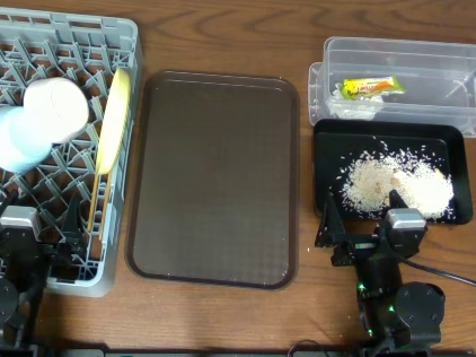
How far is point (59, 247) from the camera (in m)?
0.684
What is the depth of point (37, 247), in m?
0.685
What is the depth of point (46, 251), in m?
0.683
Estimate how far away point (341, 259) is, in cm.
71.3
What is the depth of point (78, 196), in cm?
74.2
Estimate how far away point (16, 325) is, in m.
0.619
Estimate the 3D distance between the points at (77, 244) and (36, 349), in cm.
14.2
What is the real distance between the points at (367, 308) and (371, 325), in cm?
2.2
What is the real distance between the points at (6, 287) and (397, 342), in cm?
46.6
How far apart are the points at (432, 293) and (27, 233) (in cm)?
50.9
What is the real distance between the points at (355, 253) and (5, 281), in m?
0.452
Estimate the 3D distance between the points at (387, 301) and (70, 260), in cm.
41.6
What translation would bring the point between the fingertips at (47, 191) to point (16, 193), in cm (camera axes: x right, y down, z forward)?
-4.6, 0.3, -0.3
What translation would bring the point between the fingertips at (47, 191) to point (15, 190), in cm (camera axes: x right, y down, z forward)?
-4.6, -0.2, -0.8
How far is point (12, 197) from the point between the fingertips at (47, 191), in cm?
5.0
